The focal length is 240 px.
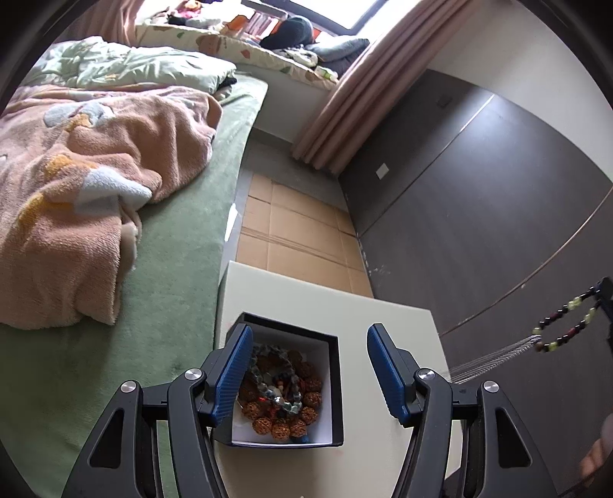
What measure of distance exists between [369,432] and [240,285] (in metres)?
0.254

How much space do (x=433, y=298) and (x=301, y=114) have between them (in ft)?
4.608

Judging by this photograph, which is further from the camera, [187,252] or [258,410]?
[187,252]

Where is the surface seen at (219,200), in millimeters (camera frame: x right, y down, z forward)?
(-145, -108, 355)

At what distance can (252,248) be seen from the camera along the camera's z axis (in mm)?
927

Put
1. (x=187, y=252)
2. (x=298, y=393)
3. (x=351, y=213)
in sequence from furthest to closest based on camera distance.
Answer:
(x=351, y=213) > (x=187, y=252) > (x=298, y=393)

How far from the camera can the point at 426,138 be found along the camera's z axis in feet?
3.387

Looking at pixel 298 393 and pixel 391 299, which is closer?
pixel 298 393

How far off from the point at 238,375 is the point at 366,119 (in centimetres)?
166.9

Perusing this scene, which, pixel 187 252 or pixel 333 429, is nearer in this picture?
pixel 333 429

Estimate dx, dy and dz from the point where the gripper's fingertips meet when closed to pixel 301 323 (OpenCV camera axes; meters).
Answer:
(-0.009, 0.038, 0.167)

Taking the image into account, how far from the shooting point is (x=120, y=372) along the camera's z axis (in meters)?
0.148

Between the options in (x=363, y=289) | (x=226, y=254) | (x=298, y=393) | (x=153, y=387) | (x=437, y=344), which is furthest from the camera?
(x=363, y=289)

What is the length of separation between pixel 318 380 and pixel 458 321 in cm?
72.7

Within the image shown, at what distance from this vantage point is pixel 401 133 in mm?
1222

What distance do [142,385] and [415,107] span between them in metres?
1.712

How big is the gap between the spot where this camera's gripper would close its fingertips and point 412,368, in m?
0.065

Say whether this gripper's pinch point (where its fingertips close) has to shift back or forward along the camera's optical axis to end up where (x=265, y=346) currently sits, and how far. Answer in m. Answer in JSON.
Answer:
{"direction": "forward", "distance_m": 0.095}

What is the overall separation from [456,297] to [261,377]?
31.88 inches

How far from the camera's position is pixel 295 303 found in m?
0.311

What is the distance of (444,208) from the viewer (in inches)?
34.52

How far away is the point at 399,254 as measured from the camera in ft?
3.509

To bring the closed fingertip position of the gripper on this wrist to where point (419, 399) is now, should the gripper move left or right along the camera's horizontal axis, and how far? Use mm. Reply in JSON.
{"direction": "right", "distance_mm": 40}

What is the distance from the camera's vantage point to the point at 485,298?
2.097ft

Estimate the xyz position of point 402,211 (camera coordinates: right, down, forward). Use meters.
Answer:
(0.476, -0.280, 1.112)

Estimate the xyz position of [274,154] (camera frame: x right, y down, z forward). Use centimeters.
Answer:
(-23.8, -77.4, 149.9)

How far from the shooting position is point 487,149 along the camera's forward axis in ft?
2.283
